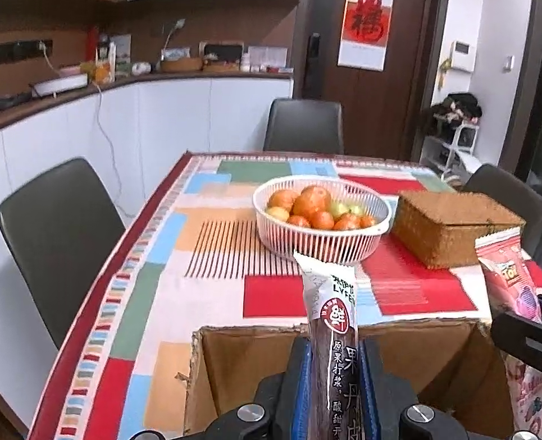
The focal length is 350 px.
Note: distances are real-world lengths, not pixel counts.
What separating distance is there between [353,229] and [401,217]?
146 millimetres

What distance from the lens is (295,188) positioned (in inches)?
29.50

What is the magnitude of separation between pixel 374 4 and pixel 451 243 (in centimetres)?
218.2

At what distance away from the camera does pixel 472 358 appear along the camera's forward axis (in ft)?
0.79

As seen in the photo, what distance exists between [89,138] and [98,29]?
108.1 centimetres

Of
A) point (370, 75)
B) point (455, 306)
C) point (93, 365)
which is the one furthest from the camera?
point (370, 75)

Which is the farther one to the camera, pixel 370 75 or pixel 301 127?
pixel 370 75

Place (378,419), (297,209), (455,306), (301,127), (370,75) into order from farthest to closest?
(370,75) → (301,127) → (297,209) → (455,306) → (378,419)

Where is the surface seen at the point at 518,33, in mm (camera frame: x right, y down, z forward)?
(1381, -1196, 1454)

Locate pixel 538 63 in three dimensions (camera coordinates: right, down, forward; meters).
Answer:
(1.436, -0.963, 1.373)

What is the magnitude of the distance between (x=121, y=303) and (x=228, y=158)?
74.6cm

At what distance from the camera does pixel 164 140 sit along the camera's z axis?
1.98 meters

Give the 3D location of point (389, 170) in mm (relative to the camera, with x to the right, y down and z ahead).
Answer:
(391, -171, 1106)

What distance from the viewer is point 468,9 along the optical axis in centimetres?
181.6

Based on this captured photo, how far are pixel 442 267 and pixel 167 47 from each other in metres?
2.11

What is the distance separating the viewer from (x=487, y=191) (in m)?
0.88

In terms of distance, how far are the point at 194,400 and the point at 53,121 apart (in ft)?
4.02

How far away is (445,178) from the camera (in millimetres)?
1981

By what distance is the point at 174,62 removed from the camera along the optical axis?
6.127ft

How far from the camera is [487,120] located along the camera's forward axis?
1.85 m

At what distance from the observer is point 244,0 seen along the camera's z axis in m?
1.86

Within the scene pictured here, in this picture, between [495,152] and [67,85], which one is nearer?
[67,85]

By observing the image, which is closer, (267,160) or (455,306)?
(455,306)
